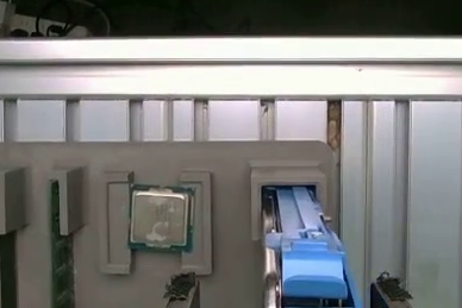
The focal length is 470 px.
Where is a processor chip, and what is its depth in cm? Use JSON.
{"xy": [160, 218], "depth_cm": 26.7}
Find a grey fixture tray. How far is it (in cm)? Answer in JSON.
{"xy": [220, 163], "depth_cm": 27.7}
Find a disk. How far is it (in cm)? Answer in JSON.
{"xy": [312, 300], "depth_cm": 12.6}
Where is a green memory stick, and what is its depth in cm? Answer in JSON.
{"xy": [62, 257], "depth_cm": 26.8}
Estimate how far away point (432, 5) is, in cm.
110.2
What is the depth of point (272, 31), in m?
1.122
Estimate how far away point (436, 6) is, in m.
1.102
